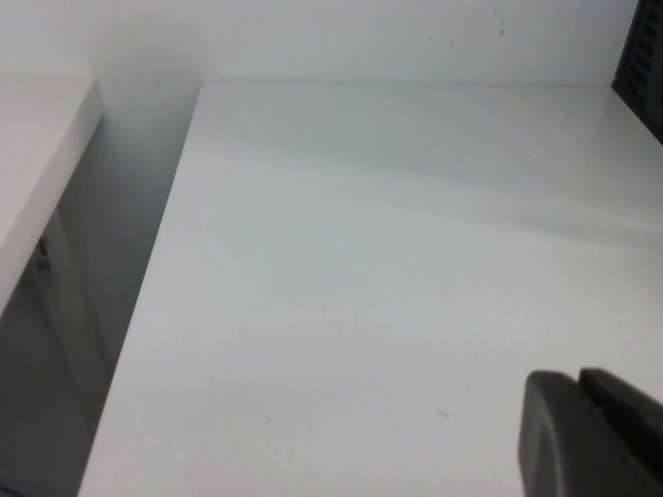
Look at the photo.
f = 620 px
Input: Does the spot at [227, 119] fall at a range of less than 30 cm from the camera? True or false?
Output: False.
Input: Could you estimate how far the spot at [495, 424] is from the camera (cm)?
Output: 28.8
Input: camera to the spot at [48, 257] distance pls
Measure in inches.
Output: 24.0
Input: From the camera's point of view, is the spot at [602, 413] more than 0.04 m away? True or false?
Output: True.
